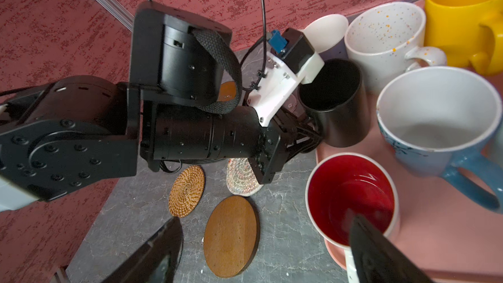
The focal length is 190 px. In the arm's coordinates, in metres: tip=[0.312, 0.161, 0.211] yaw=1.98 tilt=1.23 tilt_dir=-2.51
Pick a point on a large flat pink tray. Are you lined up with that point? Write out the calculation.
Large flat pink tray: pixel (465, 249)
Where the gripper would land if lowered straight down: (346, 262)
Gap right in the picture ≈ 0.110 m
Gap up in the picture ≈ 0.005 m
Picture right, in the arm's axes = (cos(yaw), sin(yaw)) = (cos(1.98), sin(1.98)) = (-0.398, 0.917)
Picture up, in the arm's axes = (-sin(yaw), cos(yaw)) = (-0.917, -0.398)
Move = gap right * picture right + gap up * picture up = 0.110 * (-0.398, 0.917) + 0.005 * (-0.917, -0.398) = (-0.048, 0.099) m
New position = tip + move = (0.312, 0.161) + (-0.048, 0.099) = (0.264, 0.260) m
Distance to move = sqrt((-0.048)^2 + 0.099^2) = 0.110 m
Lined up (within 0.02 m)? 0.110 >= 0.02, so no
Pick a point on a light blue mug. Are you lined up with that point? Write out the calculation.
Light blue mug: pixel (436, 113)
Where the gripper would land if lowered straight down: (346, 262)
Gap right in the picture ≈ 0.137 m
Gap up in the picture ≈ 0.115 m
Picture right, in the arm's axes = (cos(yaw), sin(yaw)) = (cos(1.98), sin(1.98)) = (-0.398, 0.917)
Picture up, in the arm's axes = (-sin(yaw), cos(yaw)) = (-0.917, -0.398)
Move = gap right * picture right + gap up * picture up = 0.137 * (-0.398, 0.917) + 0.115 * (-0.917, -0.398) = (-0.160, 0.080) m
New position = tip + move = (0.312, 0.161) + (-0.160, 0.080) = (0.152, 0.241) m
Distance to move = sqrt((-0.160)^2 + 0.080^2) = 0.179 m
Lined up (within 0.02 m)? 0.179 >= 0.02, so no
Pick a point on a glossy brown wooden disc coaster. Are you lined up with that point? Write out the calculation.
Glossy brown wooden disc coaster: pixel (231, 237)
Where the gripper would land if lowered straight down: (346, 262)
Gap right in the picture ≈ -0.169 m
Gap up in the picture ≈ 0.041 m
Picture right, in the arm's axes = (cos(yaw), sin(yaw)) = (cos(1.98), sin(1.98)) = (-0.398, 0.917)
Picture up, in the arm's axes = (-sin(yaw), cos(yaw)) = (-0.917, -0.398)
Move = gap right * picture right + gap up * picture up = -0.169 * (-0.398, 0.917) + 0.041 * (-0.917, -0.398) = (0.030, -0.171) m
New position = tip + move = (0.312, 0.161) + (0.030, -0.171) = (0.342, -0.010) m
Distance to move = sqrt(0.030^2 + (-0.171)^2) = 0.174 m
Lined up (within 0.02 m)? 0.174 >= 0.02, so no
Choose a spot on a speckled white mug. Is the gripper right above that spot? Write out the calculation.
Speckled white mug: pixel (383, 27)
Where the gripper would land if lowered straight down: (346, 262)
Gap right in the picture ≈ 0.140 m
Gap up in the picture ≈ 0.258 m
Picture right, in the arm's axes = (cos(yaw), sin(yaw)) = (cos(1.98), sin(1.98)) = (-0.398, 0.917)
Picture up, in the arm's axes = (-sin(yaw), cos(yaw)) = (-0.917, -0.398)
Move = gap right * picture right + gap up * picture up = 0.140 * (-0.398, 0.917) + 0.258 * (-0.917, -0.398) = (-0.292, 0.026) m
New position = tip + move = (0.312, 0.161) + (-0.292, 0.026) = (0.020, 0.187) m
Distance to move = sqrt((-0.292)^2 + 0.026^2) = 0.293 m
Lined up (within 0.02 m)? 0.293 >= 0.02, so no
